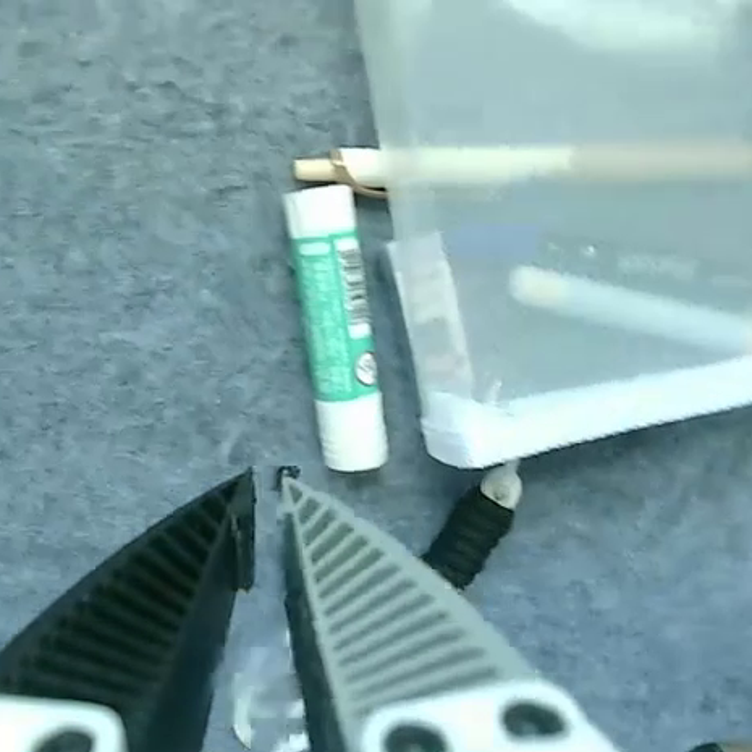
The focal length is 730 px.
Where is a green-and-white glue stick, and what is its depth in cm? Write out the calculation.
Location: (337, 332)
Endpoints: (316, 188), (358, 471)
Size in the image = sqrt((358 - 316)**2 + (471 - 188)**2) = 286 px
True size ~ 8.3 cm
Depth = focal length * true size / size in the image = 730 * 8.3 / 286 = 21.2 cm
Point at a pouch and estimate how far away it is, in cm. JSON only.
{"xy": [600, 243], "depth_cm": 22.4}
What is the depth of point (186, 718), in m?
0.10
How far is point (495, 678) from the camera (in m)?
0.08
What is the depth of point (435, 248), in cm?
21.3
